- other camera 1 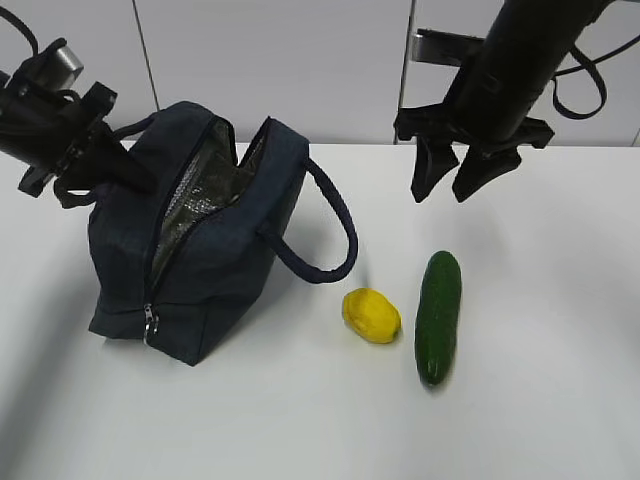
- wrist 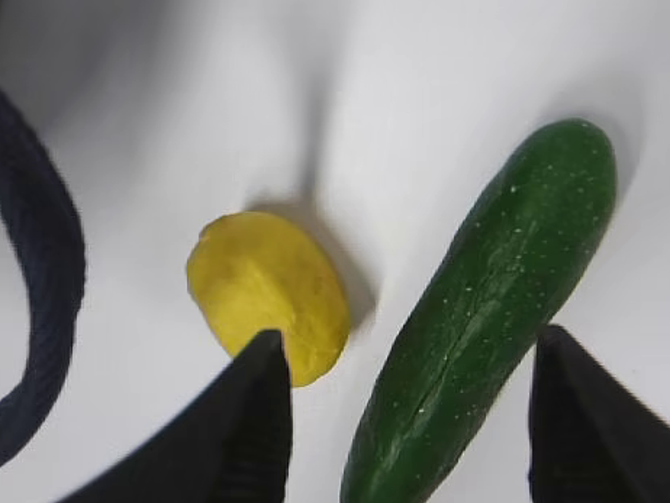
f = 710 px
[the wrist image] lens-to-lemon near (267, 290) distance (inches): 9
